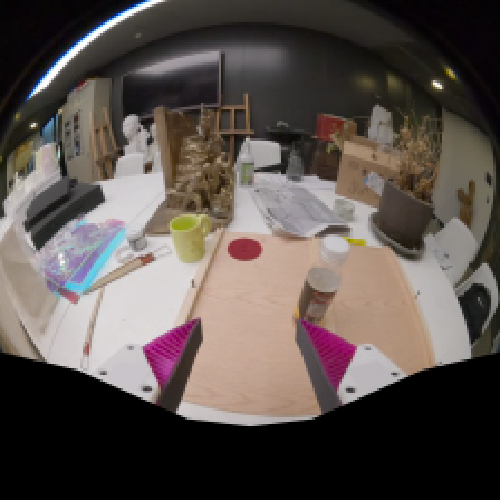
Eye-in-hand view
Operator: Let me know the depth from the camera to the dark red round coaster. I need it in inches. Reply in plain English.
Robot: I'd say 21.4 inches.
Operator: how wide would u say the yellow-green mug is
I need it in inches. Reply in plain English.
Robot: Something like 3.1 inches.
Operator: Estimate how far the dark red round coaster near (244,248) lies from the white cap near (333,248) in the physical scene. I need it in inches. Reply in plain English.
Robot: About 12.7 inches apart.
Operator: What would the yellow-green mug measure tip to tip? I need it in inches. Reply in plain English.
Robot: About 4.9 inches.
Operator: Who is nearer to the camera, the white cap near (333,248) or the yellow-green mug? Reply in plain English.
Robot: The nearer one is the white cap.
